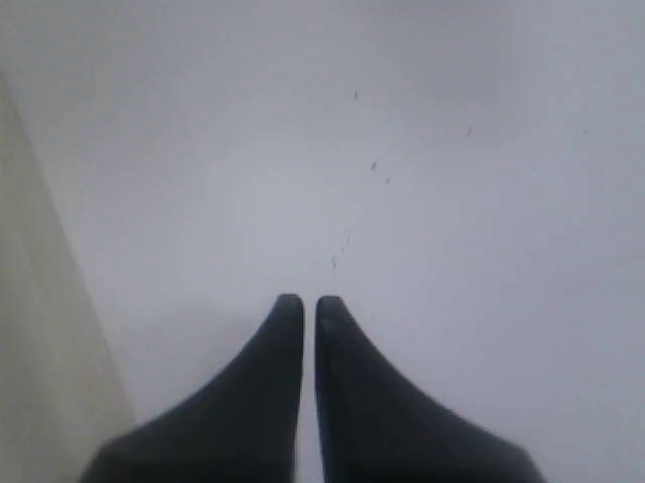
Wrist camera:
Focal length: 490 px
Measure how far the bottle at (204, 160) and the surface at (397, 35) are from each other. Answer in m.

I can't see the bottle here.

Locate the beige strip and estimate the distance from the camera (m).

(41, 351), 0.503 metres

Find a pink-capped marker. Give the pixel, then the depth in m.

I can't see the pink-capped marker here.

The surface at (427, 252) from the surface at (112, 231), distance in m?

It's about 0.453 metres.

What's the as-the-crow-flies distance from the surface at (601, 315) to the surface at (468, 97) in m?

Somewhere around 0.406 metres.

